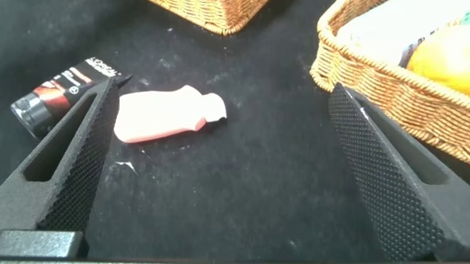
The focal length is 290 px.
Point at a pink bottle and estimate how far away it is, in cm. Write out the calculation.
Location: (159, 114)
Opposite edges: (164, 91), (172, 134)
Size in pixels = sqrt((172 - 164)**2 + (134 - 91)**2) = 44 px
Real size ~ 4.7 cm
Distance = focal length * real size / size in pixels = 290 * 4.7 / 44 = 31.0 cm
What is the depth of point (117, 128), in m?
0.30
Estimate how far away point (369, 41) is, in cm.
25.5
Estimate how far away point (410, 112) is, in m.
0.25
